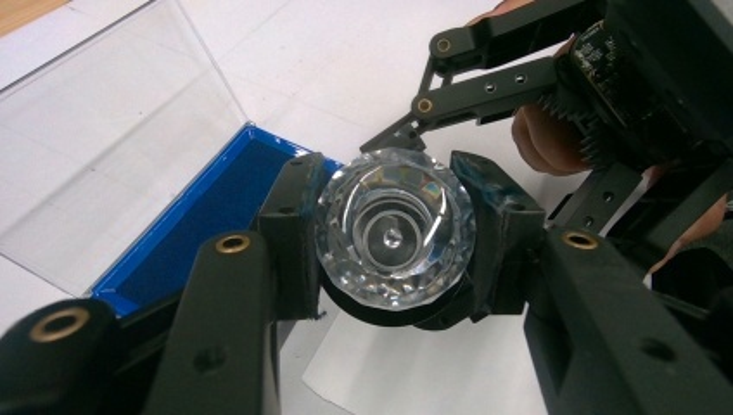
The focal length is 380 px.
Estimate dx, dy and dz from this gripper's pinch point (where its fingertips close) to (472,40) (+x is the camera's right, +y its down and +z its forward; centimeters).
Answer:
(3.2, -5.4, 2.3)

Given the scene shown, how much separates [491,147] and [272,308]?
0.246 meters

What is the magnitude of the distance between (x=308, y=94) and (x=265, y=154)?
3.15 inches

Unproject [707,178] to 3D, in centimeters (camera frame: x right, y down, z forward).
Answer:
(10.4, -0.9, 11.3)

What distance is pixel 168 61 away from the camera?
0.197 m

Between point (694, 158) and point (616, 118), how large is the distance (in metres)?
0.028

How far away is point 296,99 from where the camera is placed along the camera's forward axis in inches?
11.29

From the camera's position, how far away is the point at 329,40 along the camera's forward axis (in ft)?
1.086

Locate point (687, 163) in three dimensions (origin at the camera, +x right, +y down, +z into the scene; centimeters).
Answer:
(10.4, -1.5, 12.1)

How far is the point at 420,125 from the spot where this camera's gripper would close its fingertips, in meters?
0.042

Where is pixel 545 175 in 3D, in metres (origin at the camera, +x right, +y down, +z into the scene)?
(0.129, -0.024, 0.270)

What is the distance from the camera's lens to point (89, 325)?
0.190 ft

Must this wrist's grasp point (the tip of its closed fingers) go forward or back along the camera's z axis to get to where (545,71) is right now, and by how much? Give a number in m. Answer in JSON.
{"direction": "forward", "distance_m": 0.020}

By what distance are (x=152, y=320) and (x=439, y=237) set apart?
0.064m

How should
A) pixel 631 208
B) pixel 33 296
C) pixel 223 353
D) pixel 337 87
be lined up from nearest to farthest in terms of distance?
pixel 223 353
pixel 631 208
pixel 33 296
pixel 337 87

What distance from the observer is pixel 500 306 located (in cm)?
8.7

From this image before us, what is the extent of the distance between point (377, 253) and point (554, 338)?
41 millimetres

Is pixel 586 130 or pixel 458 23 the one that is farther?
pixel 458 23

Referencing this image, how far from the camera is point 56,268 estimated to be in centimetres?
19.9

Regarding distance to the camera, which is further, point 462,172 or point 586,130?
point 586,130

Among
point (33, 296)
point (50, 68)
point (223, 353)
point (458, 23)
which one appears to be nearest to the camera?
point (223, 353)

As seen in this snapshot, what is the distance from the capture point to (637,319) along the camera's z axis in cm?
5.7

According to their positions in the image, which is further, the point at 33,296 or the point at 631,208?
the point at 33,296

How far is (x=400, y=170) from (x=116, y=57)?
0.160 meters

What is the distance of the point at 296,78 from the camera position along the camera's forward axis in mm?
300

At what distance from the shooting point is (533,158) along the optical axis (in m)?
0.181

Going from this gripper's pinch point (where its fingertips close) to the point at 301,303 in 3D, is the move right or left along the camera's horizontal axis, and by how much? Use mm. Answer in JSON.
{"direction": "left", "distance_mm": 20}
